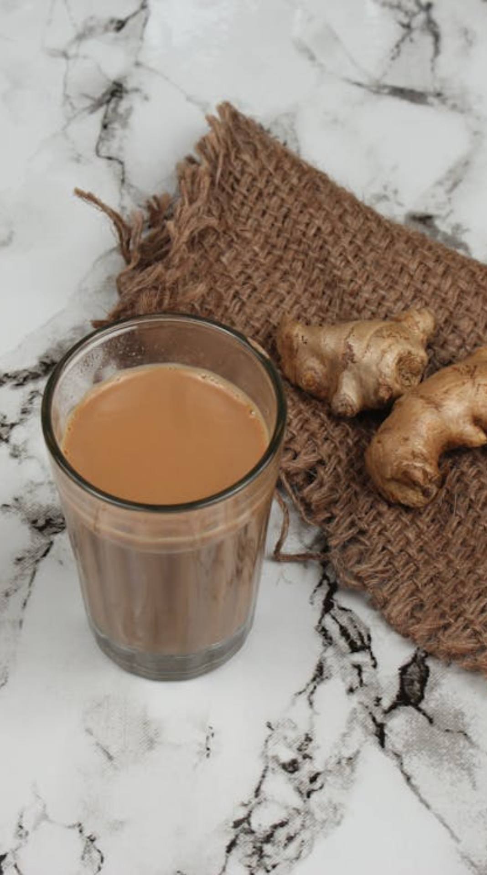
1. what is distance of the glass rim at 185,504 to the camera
0.644 meters.
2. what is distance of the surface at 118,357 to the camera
0.704 meters.
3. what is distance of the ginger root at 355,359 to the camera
0.776 meters.
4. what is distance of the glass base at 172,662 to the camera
0.730 meters.
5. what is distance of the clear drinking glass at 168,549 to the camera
0.667 meters.
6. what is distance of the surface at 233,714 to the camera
0.734 meters.
